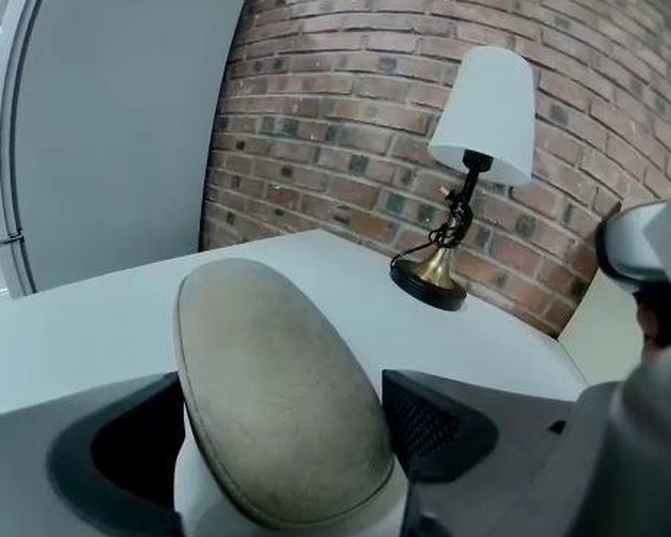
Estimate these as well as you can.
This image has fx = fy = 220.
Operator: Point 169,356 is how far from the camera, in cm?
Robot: The depth is 11.4 cm.
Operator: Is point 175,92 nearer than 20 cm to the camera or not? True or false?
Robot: False.
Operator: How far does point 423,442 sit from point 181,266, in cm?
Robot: Looks like 25.0 cm.
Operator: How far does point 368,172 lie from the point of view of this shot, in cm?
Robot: About 46.6 cm from the camera.
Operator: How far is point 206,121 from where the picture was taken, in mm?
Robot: It's about 475 mm away.
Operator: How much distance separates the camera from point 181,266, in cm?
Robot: Point 181,266 sits about 20.2 cm away.
